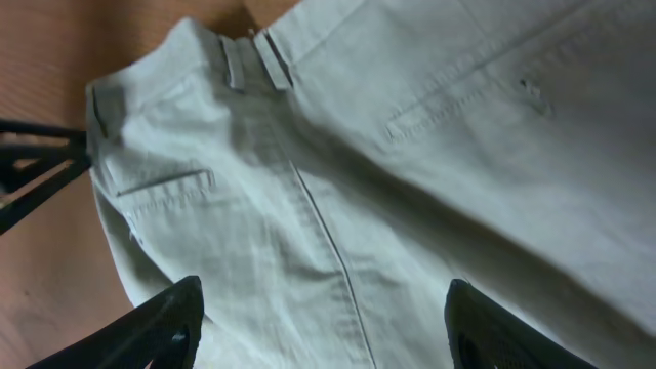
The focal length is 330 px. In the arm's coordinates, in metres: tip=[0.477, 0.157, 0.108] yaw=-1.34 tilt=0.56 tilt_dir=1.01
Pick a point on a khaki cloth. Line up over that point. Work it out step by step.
Khaki cloth: at (410, 154)
Going straight down, the gripper lands at: (401, 237)
Offset right in the picture ≈ 0.004 m
Offset up in the picture ≈ 0.048 m
Picture right, in the arm's axes = (cos(yaw), sin(yaw)) = (cos(-1.34), sin(-1.34)) = (0.229, -0.973)
Picture up, in the arm's axes = (-sin(yaw), cos(yaw)) = (0.973, 0.229)
Move = offset right * picture right + offset up * picture up = 0.004 * (0.229, -0.973) + 0.048 * (0.973, 0.229) = (0.048, 0.007) m
Target = tip + move = (0.477, 0.157) + (0.048, 0.007) = (0.525, 0.164) m
Distance to move = sqrt(0.048^2 + 0.007^2) = 0.049 m
Lined up before the move (within 0.02 m)? 0.049 >= 0.02, so no
